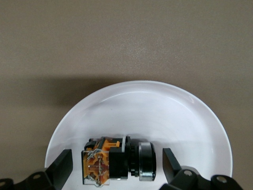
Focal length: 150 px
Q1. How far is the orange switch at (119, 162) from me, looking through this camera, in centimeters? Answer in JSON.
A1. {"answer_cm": 13.6}

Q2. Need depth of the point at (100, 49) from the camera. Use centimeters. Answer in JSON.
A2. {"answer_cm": 15.1}

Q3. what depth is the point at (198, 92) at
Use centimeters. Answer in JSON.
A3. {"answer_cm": 16.2}

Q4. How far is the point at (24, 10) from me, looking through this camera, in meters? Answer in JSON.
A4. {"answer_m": 0.143}

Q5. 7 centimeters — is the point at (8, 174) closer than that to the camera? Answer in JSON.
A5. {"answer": false}

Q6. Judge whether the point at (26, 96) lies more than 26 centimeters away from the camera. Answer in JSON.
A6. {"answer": false}

